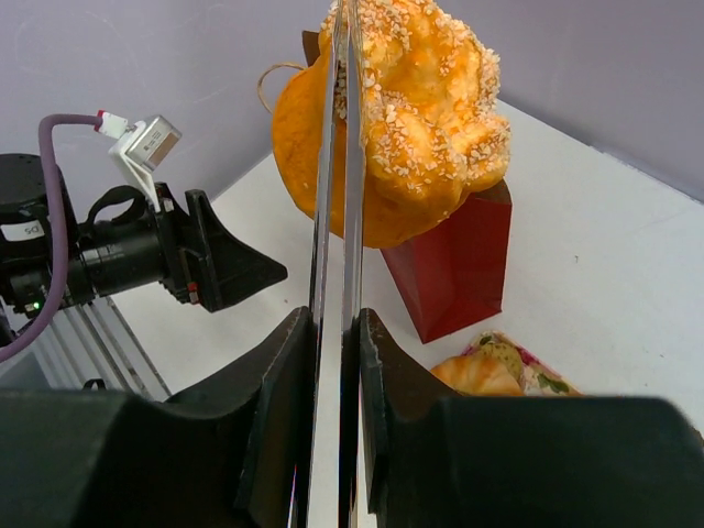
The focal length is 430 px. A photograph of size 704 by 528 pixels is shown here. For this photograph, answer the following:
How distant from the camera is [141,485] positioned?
1.39 inches

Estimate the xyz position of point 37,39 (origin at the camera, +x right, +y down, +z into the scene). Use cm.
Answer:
(-36.9, -27.1, 50.1)

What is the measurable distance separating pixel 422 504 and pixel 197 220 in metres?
0.34

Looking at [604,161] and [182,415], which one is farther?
[604,161]

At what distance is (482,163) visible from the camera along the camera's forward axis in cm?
20.8

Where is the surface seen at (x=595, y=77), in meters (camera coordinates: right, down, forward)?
(0.329, -0.261, 0.577)

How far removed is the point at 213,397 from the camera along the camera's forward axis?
7.3cm

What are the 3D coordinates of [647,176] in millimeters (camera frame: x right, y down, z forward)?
(422, -134, 609)

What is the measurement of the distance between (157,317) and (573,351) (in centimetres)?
60.2

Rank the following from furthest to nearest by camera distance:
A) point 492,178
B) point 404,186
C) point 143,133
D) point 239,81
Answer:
1. point 239,81
2. point 143,133
3. point 492,178
4. point 404,186

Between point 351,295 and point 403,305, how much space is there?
0.47 meters

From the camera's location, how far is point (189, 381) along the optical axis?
61.9 cm

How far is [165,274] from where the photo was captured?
14.42 inches

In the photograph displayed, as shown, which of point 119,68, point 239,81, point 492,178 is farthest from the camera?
point 239,81

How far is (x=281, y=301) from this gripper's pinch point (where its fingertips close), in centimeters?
50.7

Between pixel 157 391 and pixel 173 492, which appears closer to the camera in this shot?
pixel 173 492

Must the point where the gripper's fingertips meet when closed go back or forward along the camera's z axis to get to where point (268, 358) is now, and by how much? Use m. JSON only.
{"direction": "back", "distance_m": 0.051}

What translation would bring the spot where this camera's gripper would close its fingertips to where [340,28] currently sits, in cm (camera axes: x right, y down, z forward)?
(0.1, -11.4, 2.3)

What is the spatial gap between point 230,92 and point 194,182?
0.17 metres

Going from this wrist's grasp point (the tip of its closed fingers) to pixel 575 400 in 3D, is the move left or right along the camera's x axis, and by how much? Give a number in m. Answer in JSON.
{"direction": "right", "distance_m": 0.024}

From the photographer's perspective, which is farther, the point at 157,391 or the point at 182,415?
the point at 157,391

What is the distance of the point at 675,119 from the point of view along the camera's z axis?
1.749 feet

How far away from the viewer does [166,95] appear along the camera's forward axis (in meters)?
0.64

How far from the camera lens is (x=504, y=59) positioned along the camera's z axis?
2.219 feet

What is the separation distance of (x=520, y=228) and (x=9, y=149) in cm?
69.0

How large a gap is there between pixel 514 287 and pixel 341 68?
0.48 metres

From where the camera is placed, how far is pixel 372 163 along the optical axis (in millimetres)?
180
